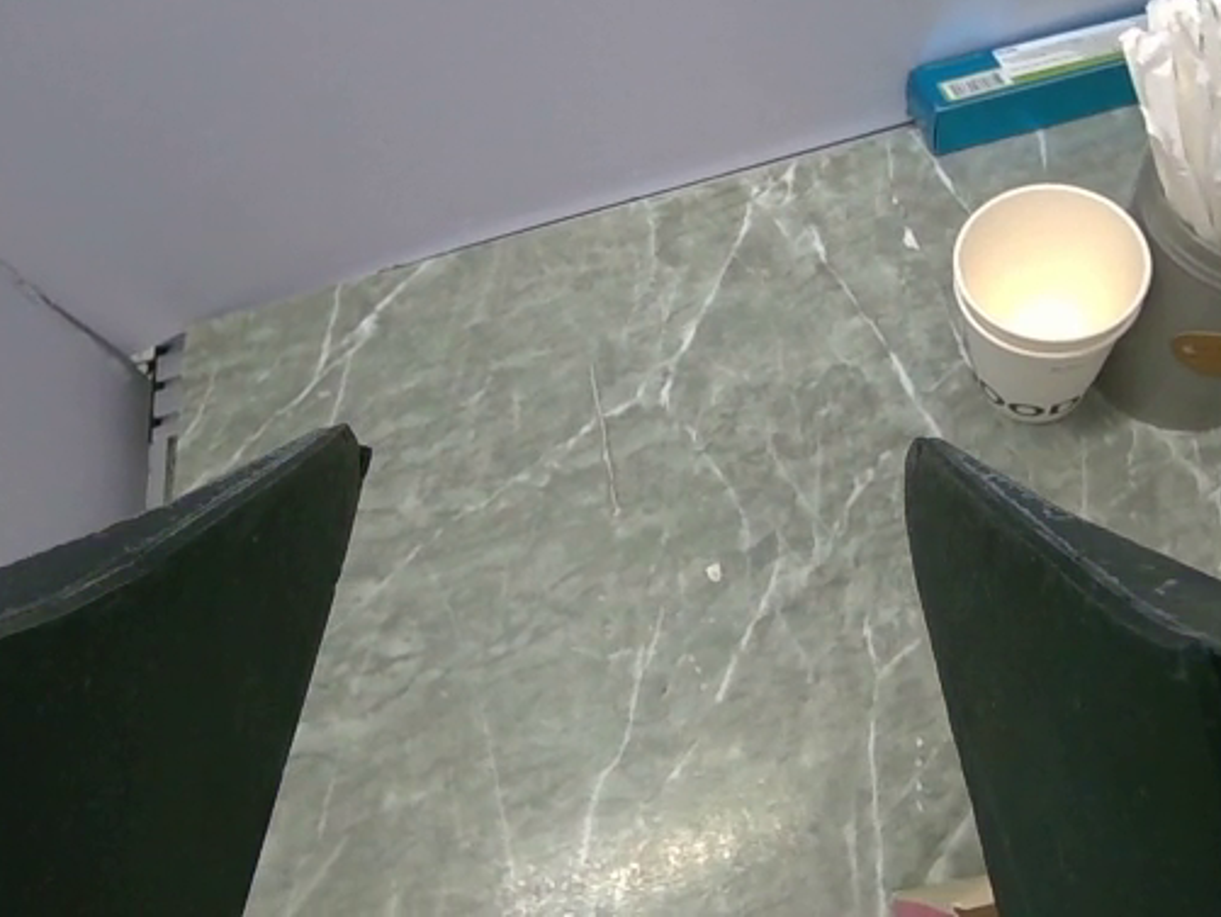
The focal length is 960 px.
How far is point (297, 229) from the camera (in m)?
0.631
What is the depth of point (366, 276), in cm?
67.7
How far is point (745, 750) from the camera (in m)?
0.481
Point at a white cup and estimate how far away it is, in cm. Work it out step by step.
Location: (1049, 254)
Edge pixels: (978, 378), (1098, 198)
Apparent span = √((1098 − 978)² + (378 − 198)²) = 216 px
Real span ≈ 11.0 cm
Distance from the camera = focal length × real span ÷ apparent span = 960 × 11.0 ÷ 216 = 48.9 cm
